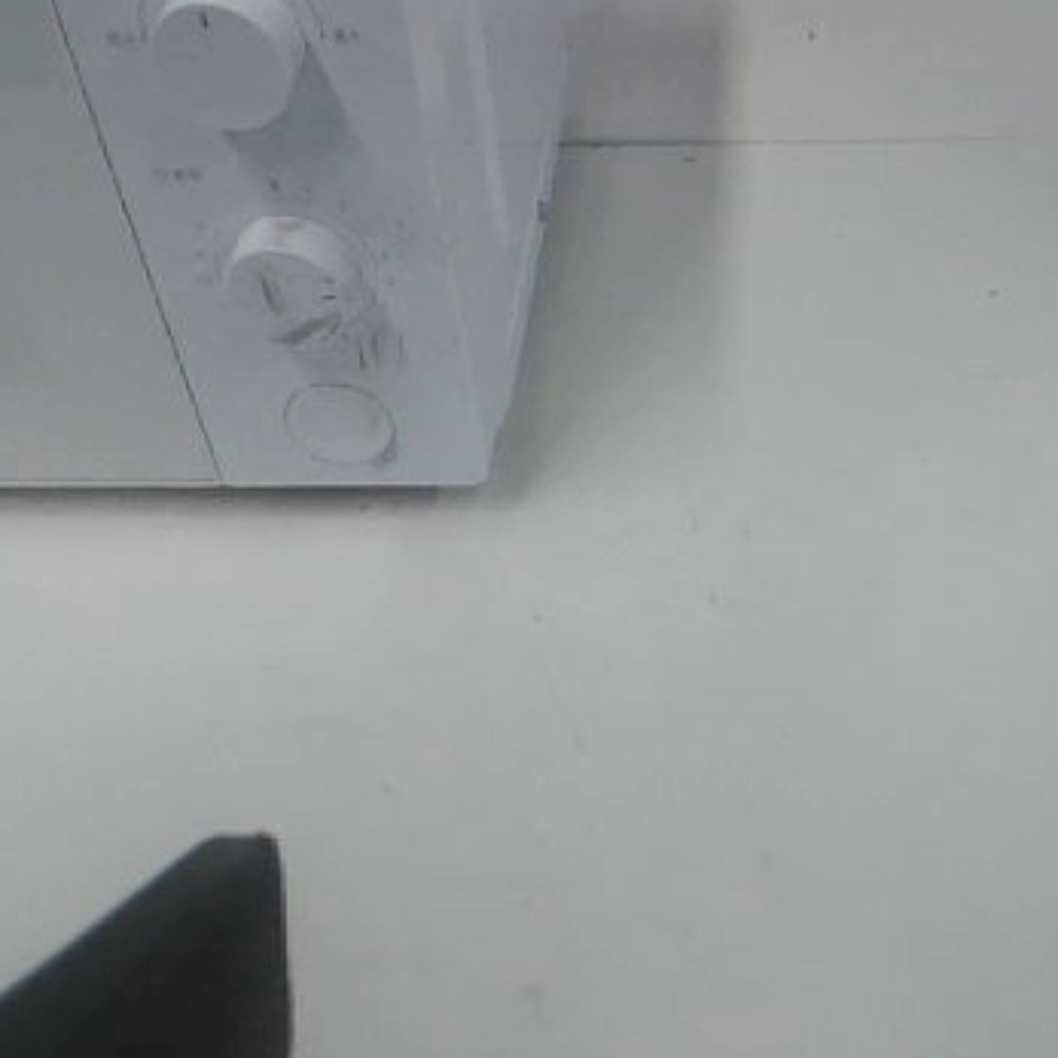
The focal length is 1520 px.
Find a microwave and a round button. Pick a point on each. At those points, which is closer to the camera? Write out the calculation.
Microwave: at (141, 178), depth: about 44.1 cm
Round button: at (339, 422), depth: about 50.6 cm
Depths: 44.1 < 50.6
Closer to the camera: microwave
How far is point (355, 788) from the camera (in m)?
0.463
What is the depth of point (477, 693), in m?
0.486
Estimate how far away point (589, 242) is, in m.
0.654
